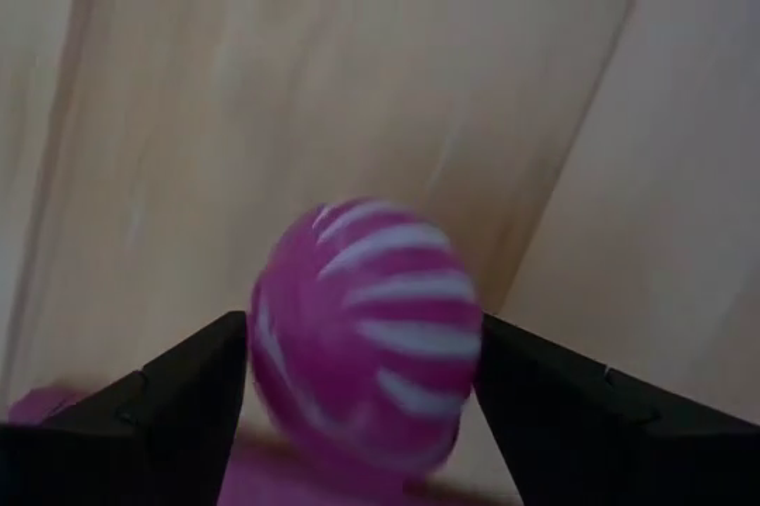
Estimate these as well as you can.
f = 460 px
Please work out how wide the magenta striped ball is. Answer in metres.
0.045 m
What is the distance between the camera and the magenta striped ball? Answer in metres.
0.082 m
